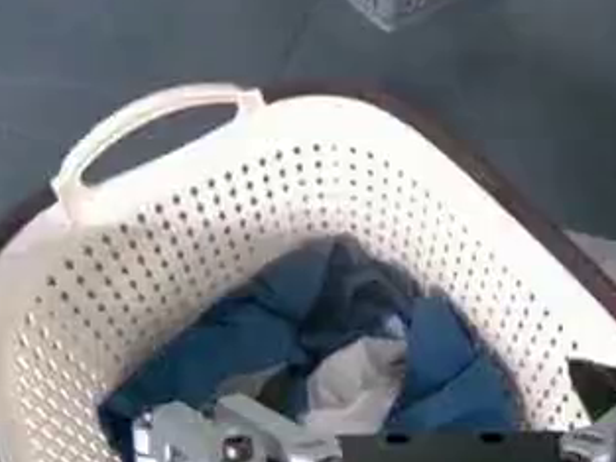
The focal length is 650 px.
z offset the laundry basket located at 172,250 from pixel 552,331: 11.5cm
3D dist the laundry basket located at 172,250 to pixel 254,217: 6.5cm
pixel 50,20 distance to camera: 96.3cm
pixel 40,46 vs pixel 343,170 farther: pixel 40,46
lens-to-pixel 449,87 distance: 80.0cm
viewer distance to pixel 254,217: 51.2cm
